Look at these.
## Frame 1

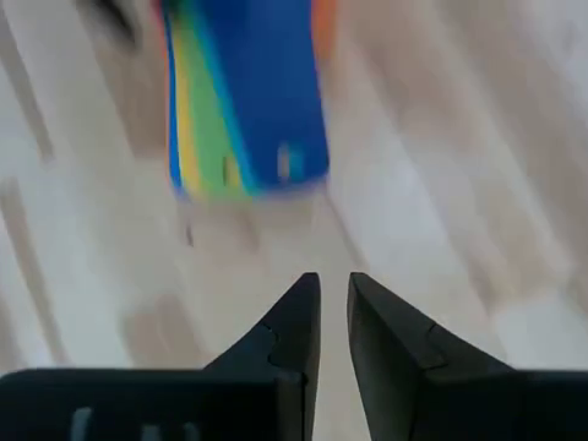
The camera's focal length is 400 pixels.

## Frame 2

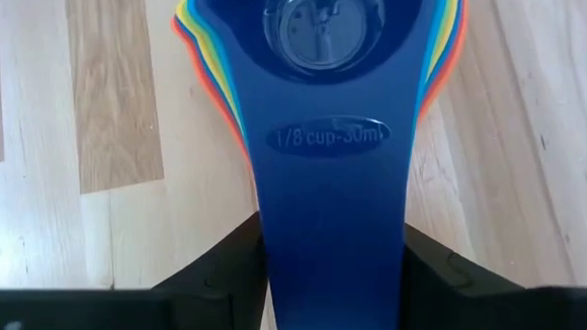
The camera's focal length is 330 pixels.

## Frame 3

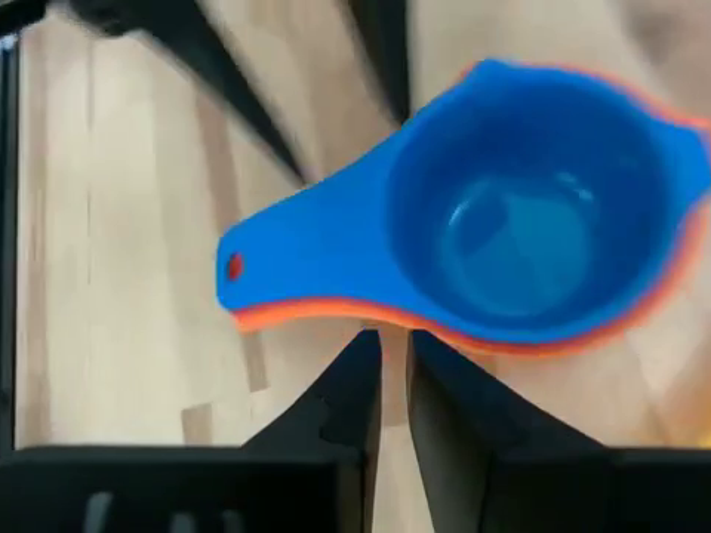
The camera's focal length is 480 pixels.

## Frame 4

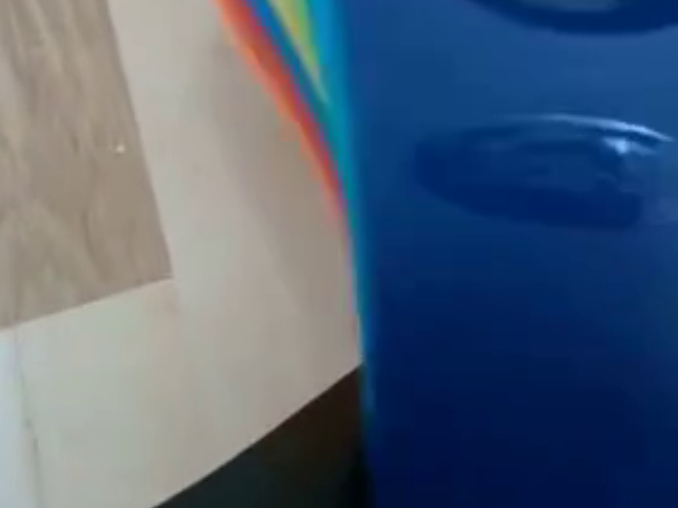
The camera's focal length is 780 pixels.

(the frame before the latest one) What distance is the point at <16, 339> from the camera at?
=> In camera coordinates, the point at <16, 339> has a depth of 0.244 m.
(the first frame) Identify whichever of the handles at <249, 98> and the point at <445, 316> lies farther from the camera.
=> Of the two, the handles at <249, 98> and the point at <445, 316>, the farther is the point at <445, 316>.
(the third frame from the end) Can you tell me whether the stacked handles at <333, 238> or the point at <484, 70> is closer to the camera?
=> Checking the stacked handles at <333, 238> against the point at <484, 70>, the one with less depth is the stacked handles at <333, 238>.
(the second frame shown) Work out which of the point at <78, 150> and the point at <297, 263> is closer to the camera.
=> Measured from the camera, the closer of the point at <78, 150> and the point at <297, 263> is the point at <297, 263>.
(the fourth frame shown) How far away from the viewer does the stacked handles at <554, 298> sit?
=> From the lens, the stacked handles at <554, 298> are about 0.067 m away.
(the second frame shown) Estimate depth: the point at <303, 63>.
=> Seen from the camera, the point at <303, 63> lies at a depth of 0.083 m.
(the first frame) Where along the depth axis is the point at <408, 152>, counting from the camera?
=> The camera is separated from the point at <408, 152> by 0.197 m.
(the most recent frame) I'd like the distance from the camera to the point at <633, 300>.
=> The distance between the lens and the point at <633, 300> is 0.066 m.
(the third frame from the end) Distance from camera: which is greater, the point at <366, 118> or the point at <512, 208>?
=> Ranking the point at <366, 118> and the point at <512, 208> by depth, the farther comes out as the point at <512, 208>.
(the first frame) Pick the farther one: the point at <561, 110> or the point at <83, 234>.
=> Comparing the point at <83, 234> and the point at <561, 110>, the more distant object is the point at <83, 234>.
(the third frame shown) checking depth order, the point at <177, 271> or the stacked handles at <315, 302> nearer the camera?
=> Of the point at <177, 271> and the stacked handles at <315, 302>, the camera is closer to the stacked handles at <315, 302>.
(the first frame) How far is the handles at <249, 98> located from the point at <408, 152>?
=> The handles at <249, 98> and the point at <408, 152> are 0.092 m apart.
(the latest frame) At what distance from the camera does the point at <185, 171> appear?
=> The camera depth at the point at <185, 171> is 0.149 m.
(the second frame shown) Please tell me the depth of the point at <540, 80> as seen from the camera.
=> The z-distance from the camera to the point at <540, 80> is 0.140 m.
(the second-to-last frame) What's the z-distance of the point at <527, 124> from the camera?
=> Seen from the camera, the point at <527, 124> lies at a depth of 0.149 m.
